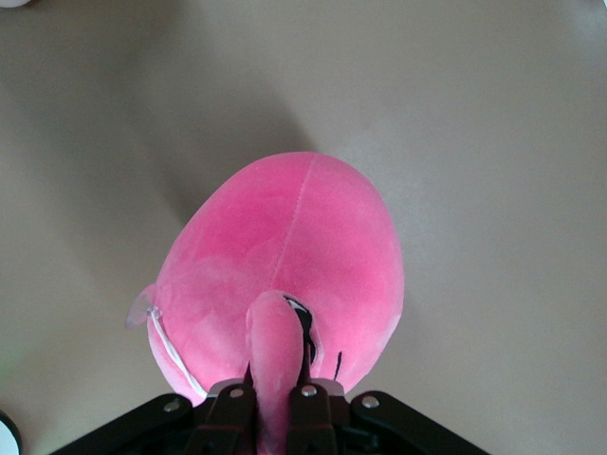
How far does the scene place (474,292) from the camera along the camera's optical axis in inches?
18.81

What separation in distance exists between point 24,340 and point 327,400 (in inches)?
23.44

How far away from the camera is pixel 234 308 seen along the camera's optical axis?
0.173 meters

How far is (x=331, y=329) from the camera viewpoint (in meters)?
0.176

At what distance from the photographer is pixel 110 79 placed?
1.458ft

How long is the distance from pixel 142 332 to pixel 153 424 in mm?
461

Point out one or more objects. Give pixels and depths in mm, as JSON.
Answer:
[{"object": "toy", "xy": [293, 246], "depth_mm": 186}]

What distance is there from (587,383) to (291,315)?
552 millimetres

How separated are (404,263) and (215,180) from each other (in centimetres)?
26.3

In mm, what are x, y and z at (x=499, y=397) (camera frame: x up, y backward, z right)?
(-236, -508, 271)

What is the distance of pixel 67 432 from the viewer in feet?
1.826

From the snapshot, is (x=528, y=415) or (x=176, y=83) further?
(x=528, y=415)

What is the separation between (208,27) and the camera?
1.399ft

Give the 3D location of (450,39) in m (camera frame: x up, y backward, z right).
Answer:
(0.218, -0.417, 0.166)

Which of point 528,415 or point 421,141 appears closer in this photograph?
point 421,141

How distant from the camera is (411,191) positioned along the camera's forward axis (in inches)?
17.90

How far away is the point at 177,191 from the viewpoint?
0.470m
